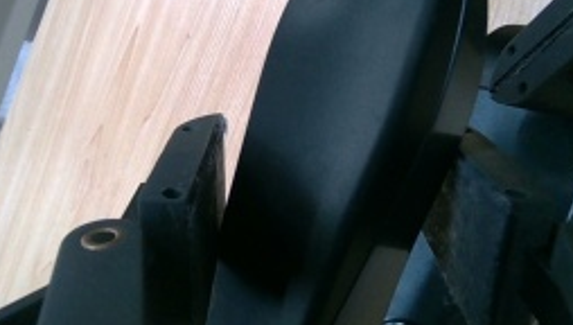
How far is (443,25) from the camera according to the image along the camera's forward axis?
65 mm

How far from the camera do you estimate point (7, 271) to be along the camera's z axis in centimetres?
38.4

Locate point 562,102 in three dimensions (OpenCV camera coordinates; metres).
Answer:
(0.065, -0.014, 0.116)

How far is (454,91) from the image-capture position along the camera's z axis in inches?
2.74

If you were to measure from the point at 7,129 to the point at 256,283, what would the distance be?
1.473 ft

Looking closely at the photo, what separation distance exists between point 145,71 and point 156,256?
25.3 cm

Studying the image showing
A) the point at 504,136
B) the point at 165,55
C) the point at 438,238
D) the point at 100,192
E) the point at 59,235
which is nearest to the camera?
the point at 438,238

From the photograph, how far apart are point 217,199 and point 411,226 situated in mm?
36

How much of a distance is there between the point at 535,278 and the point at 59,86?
0.393 m

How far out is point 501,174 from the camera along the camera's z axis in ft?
0.249

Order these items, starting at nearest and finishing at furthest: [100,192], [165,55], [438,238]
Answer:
[438,238], [165,55], [100,192]

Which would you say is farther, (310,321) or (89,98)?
(89,98)

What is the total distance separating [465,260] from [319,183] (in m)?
0.030

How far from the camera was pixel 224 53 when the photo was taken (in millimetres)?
257

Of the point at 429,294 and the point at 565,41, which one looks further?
the point at 429,294

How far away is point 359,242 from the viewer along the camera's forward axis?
0.071 metres

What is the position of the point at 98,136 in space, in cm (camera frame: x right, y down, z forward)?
(-12.9, -1.8, 33.0)

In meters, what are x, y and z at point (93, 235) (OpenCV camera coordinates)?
(-0.026, 0.010, 0.067)

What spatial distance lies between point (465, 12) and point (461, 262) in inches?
1.68

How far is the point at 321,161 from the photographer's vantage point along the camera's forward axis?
0.240 feet

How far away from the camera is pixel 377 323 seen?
8.2 centimetres

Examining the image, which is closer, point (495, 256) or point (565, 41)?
point (495, 256)

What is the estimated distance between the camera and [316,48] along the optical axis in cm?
7.6
